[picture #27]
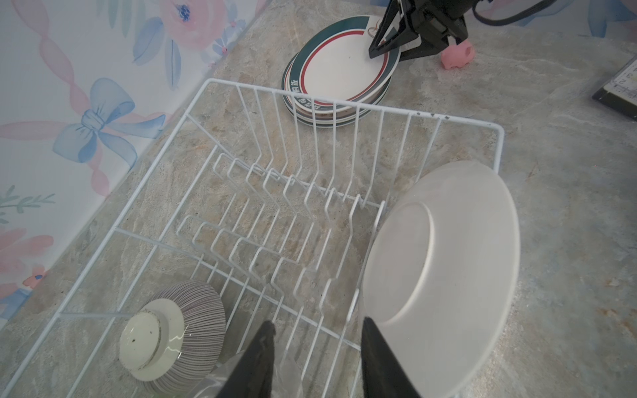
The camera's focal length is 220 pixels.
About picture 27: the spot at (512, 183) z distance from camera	10.9 inches
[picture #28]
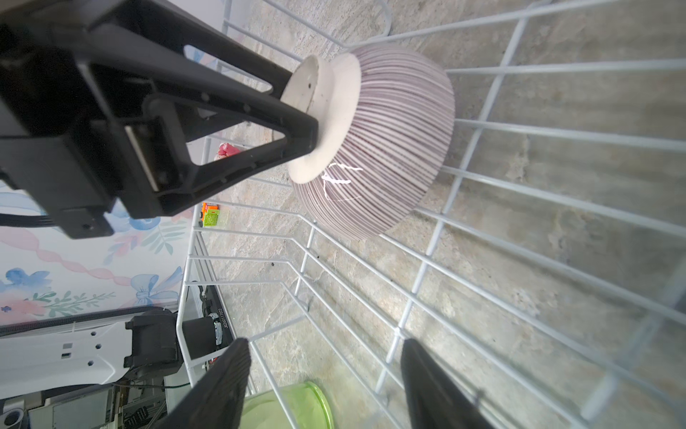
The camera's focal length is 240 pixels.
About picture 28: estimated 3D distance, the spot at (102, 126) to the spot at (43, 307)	30.6 inches
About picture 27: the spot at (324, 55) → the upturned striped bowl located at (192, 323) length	16.3 inches
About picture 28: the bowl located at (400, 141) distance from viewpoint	4.1 inches
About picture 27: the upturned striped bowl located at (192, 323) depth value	9.1 inches
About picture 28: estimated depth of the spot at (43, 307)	21.7 inches
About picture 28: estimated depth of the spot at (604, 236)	4.3 inches
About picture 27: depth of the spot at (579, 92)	11.9 inches
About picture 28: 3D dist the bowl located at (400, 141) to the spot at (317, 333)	8.4 inches
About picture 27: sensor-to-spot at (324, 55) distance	15.1 inches
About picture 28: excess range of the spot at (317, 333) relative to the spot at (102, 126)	7.0 inches
